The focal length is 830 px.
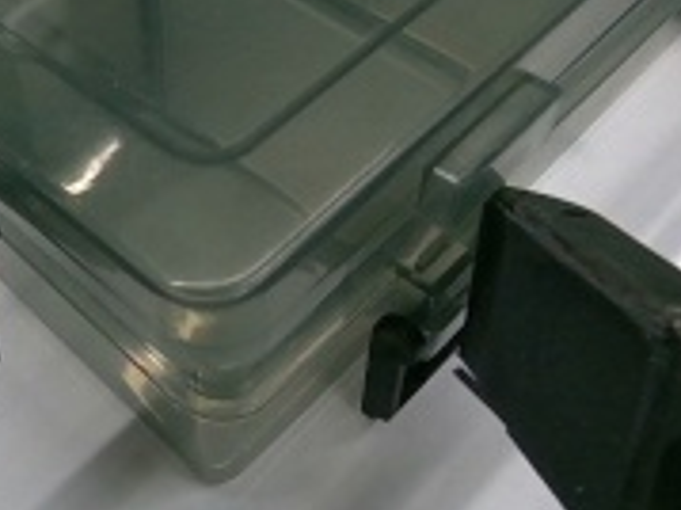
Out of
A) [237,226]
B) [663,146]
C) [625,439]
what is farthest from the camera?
[663,146]

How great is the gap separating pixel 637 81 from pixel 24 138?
130 millimetres

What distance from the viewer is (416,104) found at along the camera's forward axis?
0.348ft

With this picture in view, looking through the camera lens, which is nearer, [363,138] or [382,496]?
[363,138]

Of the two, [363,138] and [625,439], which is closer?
[625,439]

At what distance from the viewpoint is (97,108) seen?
0.103 meters

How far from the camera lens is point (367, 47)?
11.4 cm

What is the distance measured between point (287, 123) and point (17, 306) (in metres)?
0.060

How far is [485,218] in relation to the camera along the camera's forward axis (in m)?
0.098

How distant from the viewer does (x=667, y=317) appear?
7.2 cm

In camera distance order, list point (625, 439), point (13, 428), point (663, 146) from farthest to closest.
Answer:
point (663, 146) > point (13, 428) > point (625, 439)

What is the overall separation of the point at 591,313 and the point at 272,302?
3.1cm

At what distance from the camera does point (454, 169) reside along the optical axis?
0.096 metres

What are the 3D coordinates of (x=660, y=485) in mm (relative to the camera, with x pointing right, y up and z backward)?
(25, -18, -72)

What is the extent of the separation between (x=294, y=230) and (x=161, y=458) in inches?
1.88

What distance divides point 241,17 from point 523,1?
0.039m

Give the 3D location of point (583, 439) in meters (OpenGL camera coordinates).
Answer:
(0.021, -0.016, -0.078)

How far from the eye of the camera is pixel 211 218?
0.093 meters

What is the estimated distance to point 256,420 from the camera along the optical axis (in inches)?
4.23

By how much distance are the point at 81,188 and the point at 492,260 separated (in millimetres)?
47

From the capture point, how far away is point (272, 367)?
0.093 m

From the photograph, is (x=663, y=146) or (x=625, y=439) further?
(x=663, y=146)

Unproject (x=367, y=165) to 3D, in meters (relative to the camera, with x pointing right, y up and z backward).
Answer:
(0.003, 0.011, -0.101)
